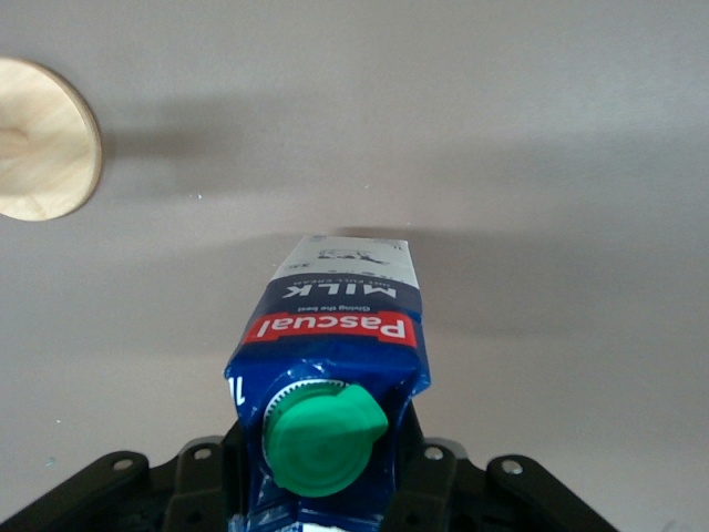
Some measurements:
[request] The surface at column 636, row 456 and the surface at column 18, row 195: which of them is farther from the lens?
[reply] The surface at column 636, row 456
[request] How far off is the surface at column 450, row 432 from whoever took this picture? Roughly is fine. Spell it out.
[reply] Sixteen inches
[request] How far from the camera would you say the surface at column 343, row 241 is? Roughly is fine. Spell it out.
[reply] Twelve inches
[request] How far from the camera would you say the surface at column 215, row 122 is? Roughly is fine. Spell it out.
[reply] Thirteen inches
[request] Let me know the depth of the surface at column 8, row 196. Roughly is fine. Spell it out.
[reply] Fourteen inches
[request] Kindly provide the distance between the surface at column 343, row 241 and the surface at column 215, row 122. Roughly is fine. Spell it out.
[reply] Six inches
[request] If you stretched a string from the surface at column 124, row 310 straight to the surface at column 18, row 195, how long would it be? Roughly is fine. Spell it out.
[reply] Five inches
[request] What's the depth to the surface at column 124, row 310? Roughly is fine. Spell it out.
[reply] Fifteen inches
